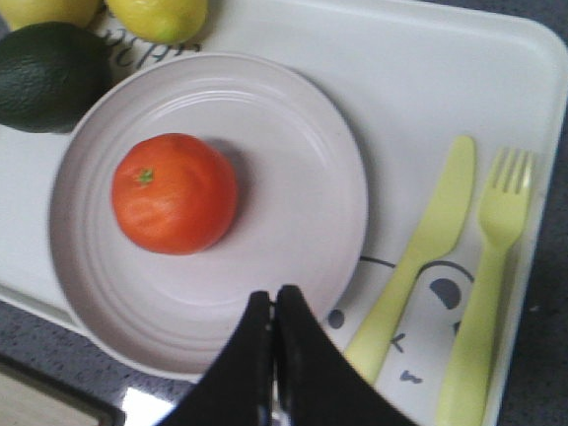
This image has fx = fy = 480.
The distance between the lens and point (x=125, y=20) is 29.2 centimeters.
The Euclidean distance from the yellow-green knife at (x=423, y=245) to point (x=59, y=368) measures 23.2 centimeters.
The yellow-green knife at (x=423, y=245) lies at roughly 27.5 centimeters from the camera.
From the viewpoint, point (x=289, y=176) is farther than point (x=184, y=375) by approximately 4.4 centimeters.
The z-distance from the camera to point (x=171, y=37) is 30.8 centimeters.
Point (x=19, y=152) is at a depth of 34.3 centimeters.
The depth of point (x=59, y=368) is 30.4 centimeters.
